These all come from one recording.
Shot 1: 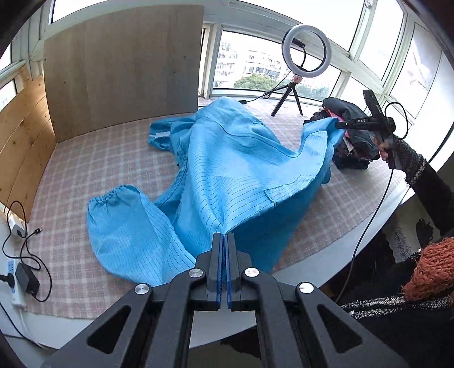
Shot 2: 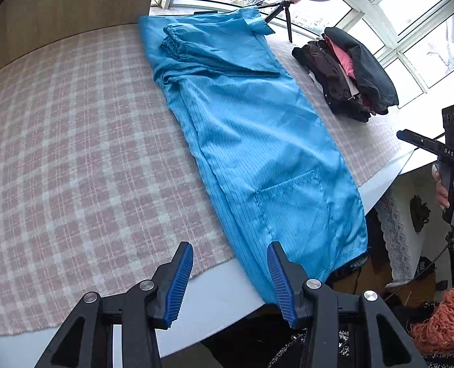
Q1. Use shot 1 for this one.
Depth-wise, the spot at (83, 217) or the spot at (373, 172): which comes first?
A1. The spot at (83, 217)

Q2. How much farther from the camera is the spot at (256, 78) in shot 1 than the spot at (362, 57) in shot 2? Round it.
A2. 37 cm

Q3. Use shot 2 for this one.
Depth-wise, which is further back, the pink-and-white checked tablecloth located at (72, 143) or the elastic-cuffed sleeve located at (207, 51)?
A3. The elastic-cuffed sleeve

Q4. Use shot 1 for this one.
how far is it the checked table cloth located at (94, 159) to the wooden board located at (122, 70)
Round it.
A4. About 27 cm

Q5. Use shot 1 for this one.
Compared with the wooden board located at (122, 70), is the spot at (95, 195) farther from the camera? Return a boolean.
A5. False

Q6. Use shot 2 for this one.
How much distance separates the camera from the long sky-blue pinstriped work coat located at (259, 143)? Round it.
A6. About 30 cm

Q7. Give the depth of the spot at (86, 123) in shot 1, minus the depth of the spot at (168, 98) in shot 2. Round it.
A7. 12 cm

